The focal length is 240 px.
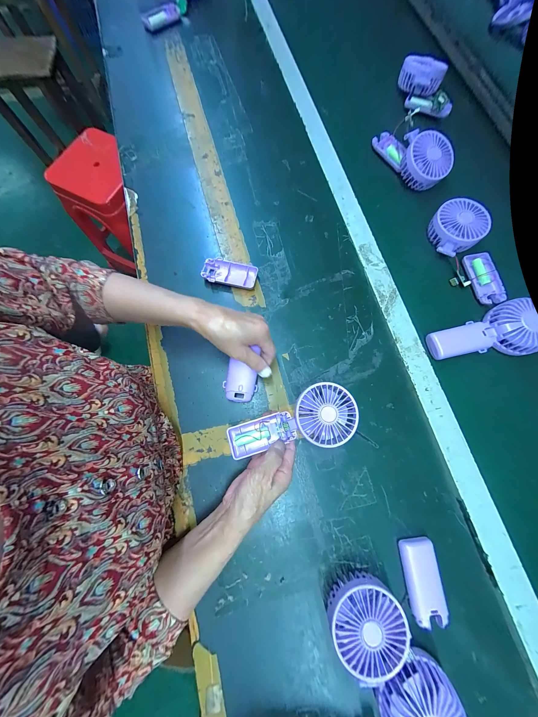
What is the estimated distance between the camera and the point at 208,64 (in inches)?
23.39

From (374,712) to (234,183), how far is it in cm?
84.2

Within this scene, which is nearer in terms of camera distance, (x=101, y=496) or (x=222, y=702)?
(x=101, y=496)

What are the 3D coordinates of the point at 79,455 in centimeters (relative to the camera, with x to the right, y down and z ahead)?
(-15.2, 7.8, 19.1)

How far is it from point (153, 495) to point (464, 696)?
0.455 metres

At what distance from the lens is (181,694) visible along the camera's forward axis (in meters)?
0.928

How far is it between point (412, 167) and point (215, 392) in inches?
22.08

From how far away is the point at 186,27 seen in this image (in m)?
0.648

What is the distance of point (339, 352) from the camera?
393 mm

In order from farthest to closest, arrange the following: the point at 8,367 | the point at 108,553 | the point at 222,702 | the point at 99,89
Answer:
the point at 99,89
the point at 222,702
the point at 108,553
the point at 8,367

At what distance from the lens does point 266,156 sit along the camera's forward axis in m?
0.503

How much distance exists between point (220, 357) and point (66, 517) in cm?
25.6

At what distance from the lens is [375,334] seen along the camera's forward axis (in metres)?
0.402

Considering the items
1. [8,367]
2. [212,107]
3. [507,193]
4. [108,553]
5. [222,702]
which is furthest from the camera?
[507,193]

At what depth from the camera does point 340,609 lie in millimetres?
282

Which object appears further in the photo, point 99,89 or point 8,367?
point 99,89

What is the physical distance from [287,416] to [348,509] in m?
0.158

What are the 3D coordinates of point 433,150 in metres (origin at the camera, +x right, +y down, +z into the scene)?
(0.308, -0.388, 0.442)

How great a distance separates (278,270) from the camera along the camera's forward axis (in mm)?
431

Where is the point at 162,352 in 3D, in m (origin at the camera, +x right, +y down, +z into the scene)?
(-0.175, -0.011, 0.393)

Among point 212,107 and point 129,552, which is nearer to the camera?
point 129,552

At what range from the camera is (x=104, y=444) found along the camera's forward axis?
21.4 cm

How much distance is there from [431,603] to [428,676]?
0.064 meters
